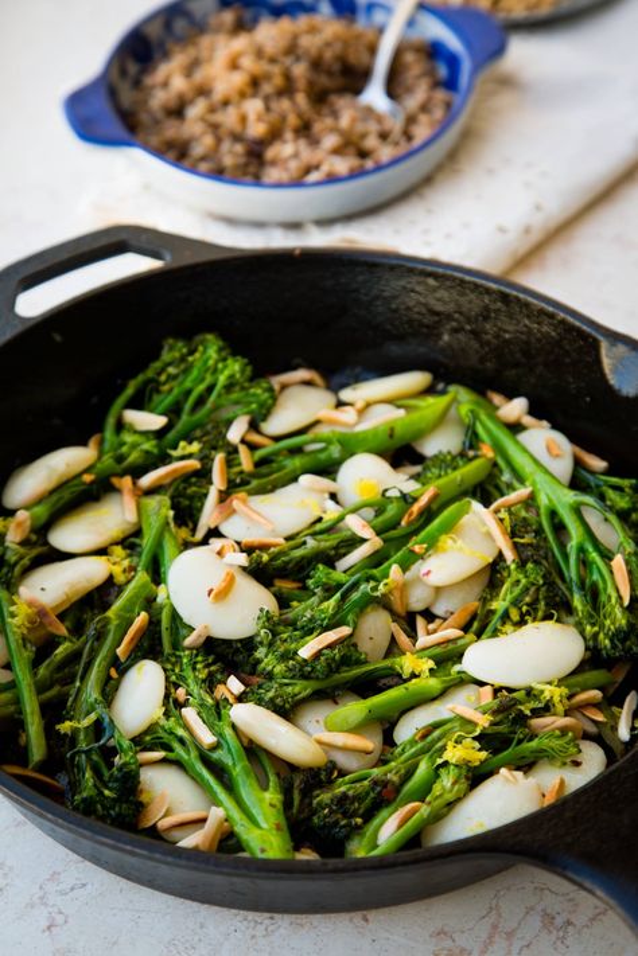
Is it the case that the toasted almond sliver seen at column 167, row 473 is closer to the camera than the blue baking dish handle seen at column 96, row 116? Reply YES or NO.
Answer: YES
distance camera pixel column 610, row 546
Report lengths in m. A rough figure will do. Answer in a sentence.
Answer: Pixel column 610, row 546 sits 0.50 m from the camera.
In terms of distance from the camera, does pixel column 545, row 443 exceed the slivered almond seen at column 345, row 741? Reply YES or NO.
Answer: YES
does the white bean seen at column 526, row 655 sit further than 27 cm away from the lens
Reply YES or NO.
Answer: YES
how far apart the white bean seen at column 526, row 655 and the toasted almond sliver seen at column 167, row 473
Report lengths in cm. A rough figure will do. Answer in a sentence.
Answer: A straight line from the white bean seen at column 526, row 655 to the toasted almond sliver seen at column 167, row 473 would be 14 cm long.
